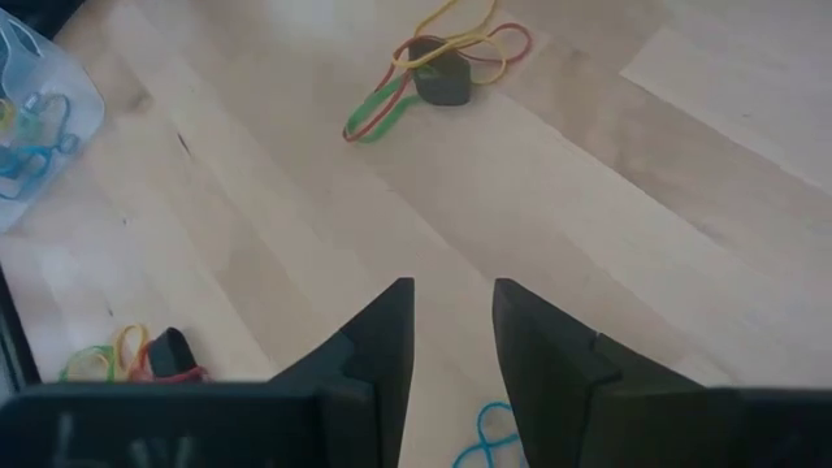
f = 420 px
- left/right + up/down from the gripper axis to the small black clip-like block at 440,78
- 0.5 cm right; 5.3 cm up
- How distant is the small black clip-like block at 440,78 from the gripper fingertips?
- 19.2 cm
